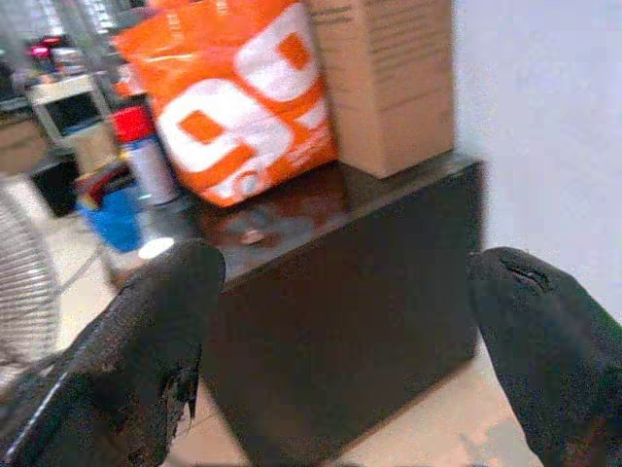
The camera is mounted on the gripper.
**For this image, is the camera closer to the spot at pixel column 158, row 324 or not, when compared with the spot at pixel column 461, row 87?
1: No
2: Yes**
2: Yes

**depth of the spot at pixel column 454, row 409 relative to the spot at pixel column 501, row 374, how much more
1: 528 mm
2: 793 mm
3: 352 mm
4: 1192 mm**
2: 793 mm

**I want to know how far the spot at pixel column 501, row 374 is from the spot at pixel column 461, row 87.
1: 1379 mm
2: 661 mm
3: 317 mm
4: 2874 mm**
2: 661 mm

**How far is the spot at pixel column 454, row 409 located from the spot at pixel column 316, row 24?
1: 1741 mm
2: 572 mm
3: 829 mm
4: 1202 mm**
3: 829 mm

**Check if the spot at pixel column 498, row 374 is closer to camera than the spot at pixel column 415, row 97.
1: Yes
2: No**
1: Yes

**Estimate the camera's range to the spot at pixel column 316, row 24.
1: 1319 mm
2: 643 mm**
2: 643 mm

